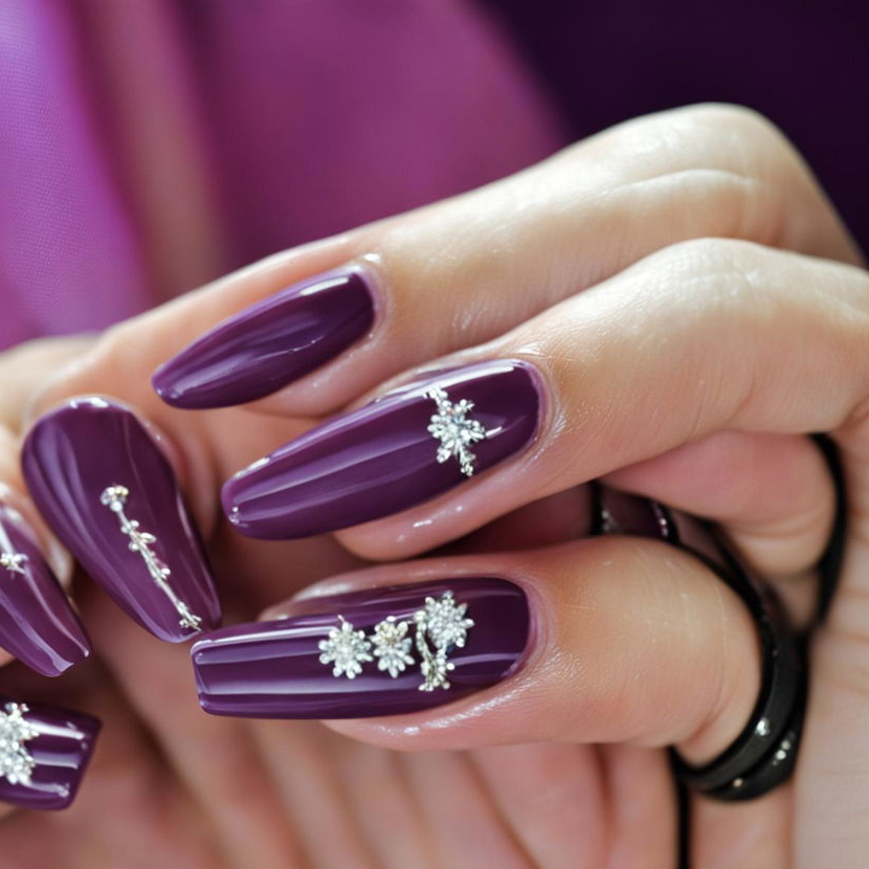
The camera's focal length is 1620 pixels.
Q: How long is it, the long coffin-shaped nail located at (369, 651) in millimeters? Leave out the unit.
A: 29
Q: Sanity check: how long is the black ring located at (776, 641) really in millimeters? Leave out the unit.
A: 29
